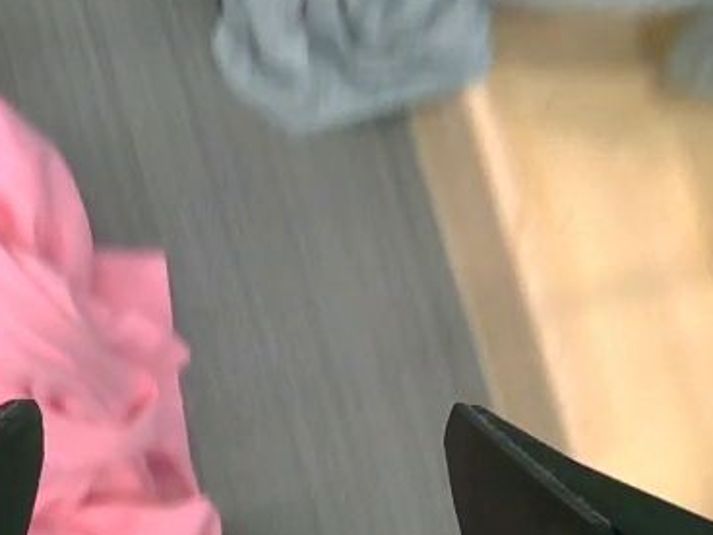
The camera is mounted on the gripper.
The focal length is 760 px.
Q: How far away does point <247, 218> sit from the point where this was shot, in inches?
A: 16.1 inches
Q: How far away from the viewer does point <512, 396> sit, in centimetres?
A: 45.5 centimetres
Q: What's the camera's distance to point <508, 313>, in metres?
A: 0.443 metres
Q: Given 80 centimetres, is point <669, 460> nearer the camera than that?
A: yes
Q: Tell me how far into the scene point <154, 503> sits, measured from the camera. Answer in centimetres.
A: 32.0 centimetres
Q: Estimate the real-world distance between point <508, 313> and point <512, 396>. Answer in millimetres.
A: 51 millimetres
